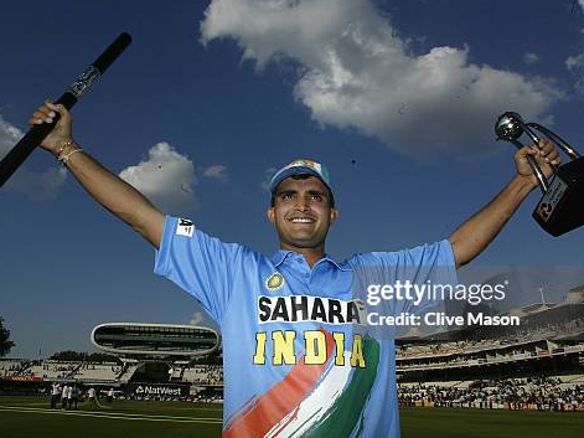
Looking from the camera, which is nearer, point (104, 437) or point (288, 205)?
point (288, 205)

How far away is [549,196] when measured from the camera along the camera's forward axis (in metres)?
3.02

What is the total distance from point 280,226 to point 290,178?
0.38 meters

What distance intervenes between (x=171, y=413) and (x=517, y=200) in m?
33.2

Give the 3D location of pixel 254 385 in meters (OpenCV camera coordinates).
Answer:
(-0.22, 0.99, 2.80)

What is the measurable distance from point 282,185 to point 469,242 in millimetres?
1466

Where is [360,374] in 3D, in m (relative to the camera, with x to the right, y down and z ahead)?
(0.42, 0.96, 2.93)

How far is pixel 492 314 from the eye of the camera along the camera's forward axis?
331cm

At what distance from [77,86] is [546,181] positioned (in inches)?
132

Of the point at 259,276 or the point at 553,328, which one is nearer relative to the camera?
the point at 259,276

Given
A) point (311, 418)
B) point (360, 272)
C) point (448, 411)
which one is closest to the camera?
point (311, 418)

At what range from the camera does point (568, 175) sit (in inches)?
114

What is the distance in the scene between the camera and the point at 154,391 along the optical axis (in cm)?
7394

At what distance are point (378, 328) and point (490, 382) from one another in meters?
71.0

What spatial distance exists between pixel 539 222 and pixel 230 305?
2097 mm

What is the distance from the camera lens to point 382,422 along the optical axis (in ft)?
9.59

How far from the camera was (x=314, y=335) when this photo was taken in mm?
2901

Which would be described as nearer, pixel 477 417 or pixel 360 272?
pixel 360 272

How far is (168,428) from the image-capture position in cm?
2167

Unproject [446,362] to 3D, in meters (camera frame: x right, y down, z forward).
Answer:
(24.60, 22.88, 75.18)

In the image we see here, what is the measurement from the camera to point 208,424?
2439 cm

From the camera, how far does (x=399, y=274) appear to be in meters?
3.43

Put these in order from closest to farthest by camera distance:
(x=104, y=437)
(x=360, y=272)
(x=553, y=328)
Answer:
(x=360, y=272), (x=553, y=328), (x=104, y=437)
